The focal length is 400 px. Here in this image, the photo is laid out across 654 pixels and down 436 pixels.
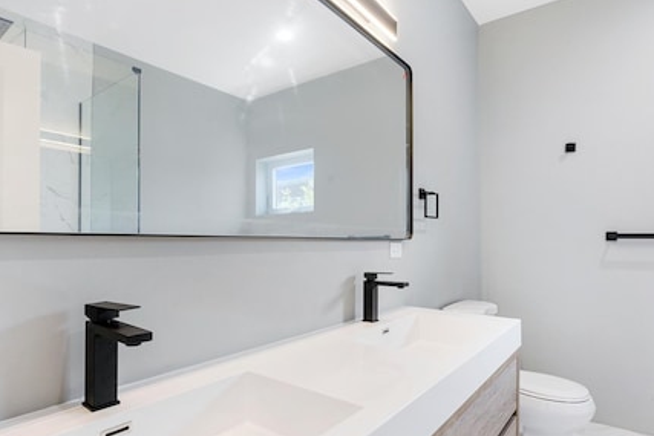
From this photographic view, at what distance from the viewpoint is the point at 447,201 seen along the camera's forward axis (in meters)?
2.30

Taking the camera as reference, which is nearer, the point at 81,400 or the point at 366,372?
the point at 81,400

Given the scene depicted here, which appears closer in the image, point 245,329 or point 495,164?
point 245,329

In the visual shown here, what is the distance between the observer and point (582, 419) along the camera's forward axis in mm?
1729

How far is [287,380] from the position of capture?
2.82 feet

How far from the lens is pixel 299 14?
4.18 ft

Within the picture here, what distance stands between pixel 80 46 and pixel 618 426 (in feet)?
9.67

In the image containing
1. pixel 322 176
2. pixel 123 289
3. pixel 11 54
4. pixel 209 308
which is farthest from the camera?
pixel 322 176

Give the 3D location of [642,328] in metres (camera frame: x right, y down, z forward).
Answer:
(1.72, 0.61, 2.19)

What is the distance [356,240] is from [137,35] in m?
0.96

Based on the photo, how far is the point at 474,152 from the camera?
2723 millimetres

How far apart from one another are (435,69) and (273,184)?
148cm

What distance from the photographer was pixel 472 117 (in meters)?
2.71

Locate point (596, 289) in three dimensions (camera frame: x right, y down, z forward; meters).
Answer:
(1.56, 0.42, 2.32)

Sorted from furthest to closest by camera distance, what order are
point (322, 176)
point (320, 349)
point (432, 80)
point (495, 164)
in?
point (495, 164) > point (432, 80) > point (322, 176) > point (320, 349)

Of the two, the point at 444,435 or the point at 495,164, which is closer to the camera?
the point at 444,435

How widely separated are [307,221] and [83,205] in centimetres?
67

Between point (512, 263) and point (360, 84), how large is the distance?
5.57 feet

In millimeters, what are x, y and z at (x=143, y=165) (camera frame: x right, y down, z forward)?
(-389, -108, 829)

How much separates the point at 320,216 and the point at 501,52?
7.05ft

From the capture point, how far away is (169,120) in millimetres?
891

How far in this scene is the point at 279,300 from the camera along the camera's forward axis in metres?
1.15

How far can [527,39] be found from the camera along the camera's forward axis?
2.65 metres
